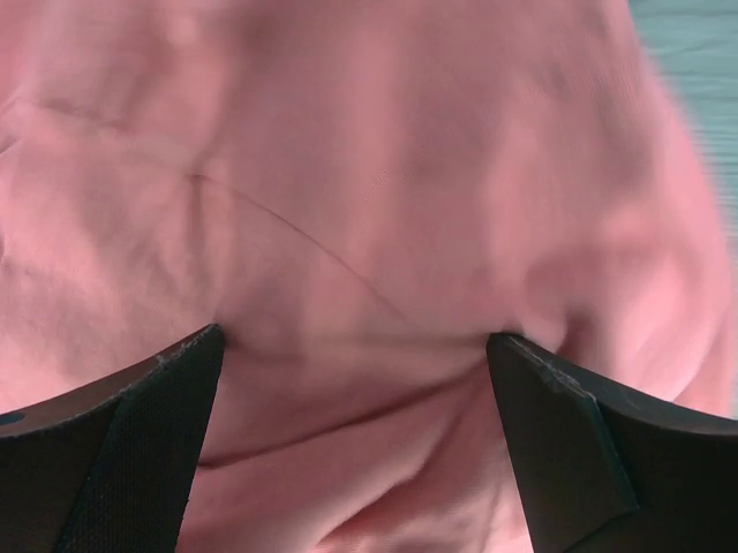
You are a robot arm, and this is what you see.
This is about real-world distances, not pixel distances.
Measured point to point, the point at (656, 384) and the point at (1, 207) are 203 mm apart.
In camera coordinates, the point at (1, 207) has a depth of 130 mm.
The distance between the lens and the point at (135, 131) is 127 mm.
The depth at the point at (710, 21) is 119 mm.
